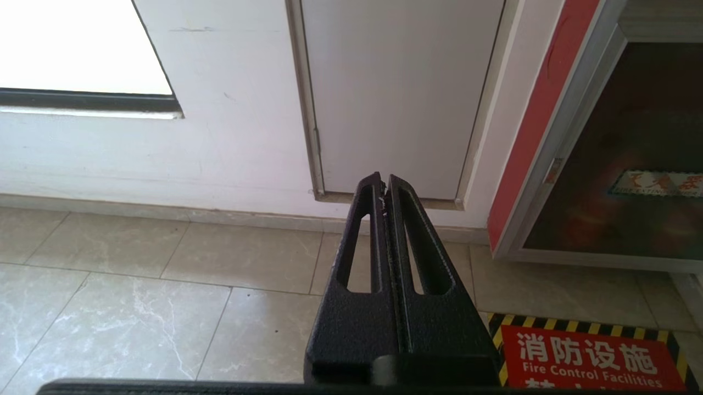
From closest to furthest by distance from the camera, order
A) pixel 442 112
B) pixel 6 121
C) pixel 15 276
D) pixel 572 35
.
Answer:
pixel 572 35 → pixel 442 112 → pixel 6 121 → pixel 15 276

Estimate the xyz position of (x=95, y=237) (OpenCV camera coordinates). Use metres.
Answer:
(-1.123, 0.176, 1.534)

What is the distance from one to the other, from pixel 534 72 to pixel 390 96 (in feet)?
1.288

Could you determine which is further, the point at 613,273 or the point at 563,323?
the point at 613,273

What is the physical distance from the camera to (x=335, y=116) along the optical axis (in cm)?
115.3

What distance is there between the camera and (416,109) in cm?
109.9

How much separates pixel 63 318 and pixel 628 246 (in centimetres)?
195.7

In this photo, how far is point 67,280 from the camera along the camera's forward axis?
1398 millimetres

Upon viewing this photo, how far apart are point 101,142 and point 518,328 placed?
1.633 metres

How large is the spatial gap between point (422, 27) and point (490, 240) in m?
0.743

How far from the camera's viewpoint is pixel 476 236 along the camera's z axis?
142.1 centimetres

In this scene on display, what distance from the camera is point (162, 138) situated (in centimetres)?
126.0

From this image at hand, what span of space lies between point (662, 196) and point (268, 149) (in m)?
1.176

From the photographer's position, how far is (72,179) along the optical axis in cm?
148.7

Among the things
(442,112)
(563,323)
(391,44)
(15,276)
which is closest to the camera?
(391,44)

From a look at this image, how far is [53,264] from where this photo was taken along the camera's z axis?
1.450m

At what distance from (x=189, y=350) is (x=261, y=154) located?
71.1 centimetres

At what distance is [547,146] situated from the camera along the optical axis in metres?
0.880

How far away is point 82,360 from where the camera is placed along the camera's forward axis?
118.0 centimetres

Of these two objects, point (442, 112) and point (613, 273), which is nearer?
point (442, 112)

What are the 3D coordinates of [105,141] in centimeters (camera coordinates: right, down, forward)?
(-91.6, -20.6, 130.6)

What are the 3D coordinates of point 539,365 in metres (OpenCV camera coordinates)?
(0.588, 0.537, 1.122)

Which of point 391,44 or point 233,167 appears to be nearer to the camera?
point 391,44
